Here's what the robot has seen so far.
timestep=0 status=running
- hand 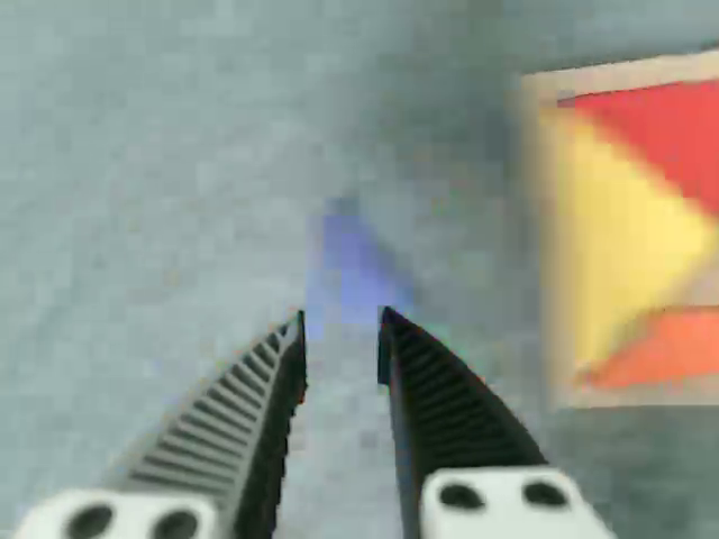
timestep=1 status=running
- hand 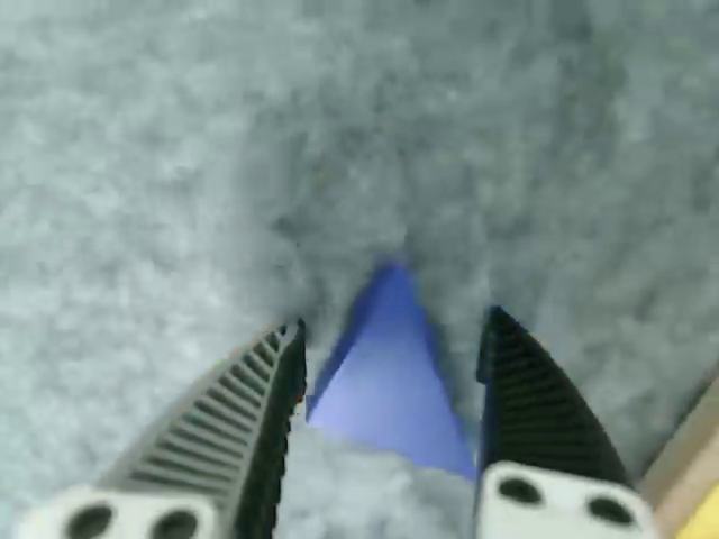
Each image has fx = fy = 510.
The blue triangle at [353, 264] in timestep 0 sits 19.1 centimeters from the camera.
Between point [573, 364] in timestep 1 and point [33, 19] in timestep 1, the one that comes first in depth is point [33, 19] in timestep 1.
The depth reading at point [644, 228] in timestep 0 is 17.6 centimeters.
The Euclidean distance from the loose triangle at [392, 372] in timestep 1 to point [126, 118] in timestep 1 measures 7.1 centimeters.
